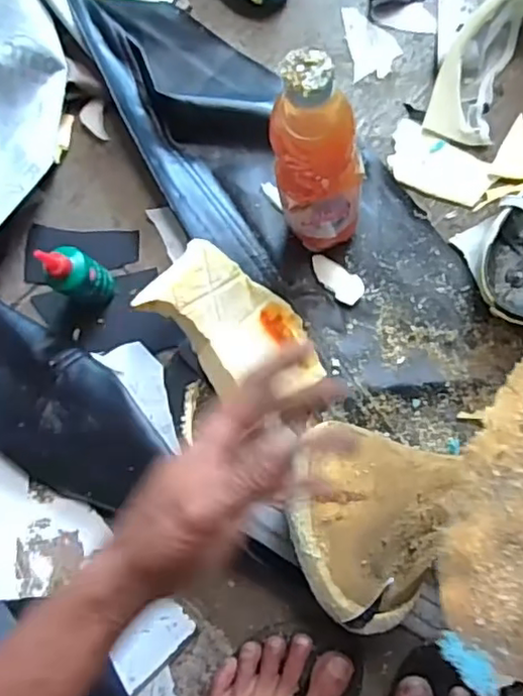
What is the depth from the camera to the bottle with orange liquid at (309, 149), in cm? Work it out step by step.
Opposite edges: (297, 48), (332, 248)
Actual size parallel to the image plane: about 16.4 cm
Apparent size = sqrt((332 - 297)^2 + (248 - 48)^2) = 203 px
Focal length: about 640 px
Distance = focal length * actual size / apparent size = 640 * 16.4 / 203 = 51.7 cm
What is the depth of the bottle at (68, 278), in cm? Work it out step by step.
Opposite edges: (35, 249), (109, 301)
Actual size parallel to the image plane: about 8.3 cm
Apparent size = sqrt((109 - 35)^2 + (301 - 249)^2) = 90 px
Distance = focal length * actual size / apparent size = 640 * 8.3 / 90 = 59.0 cm
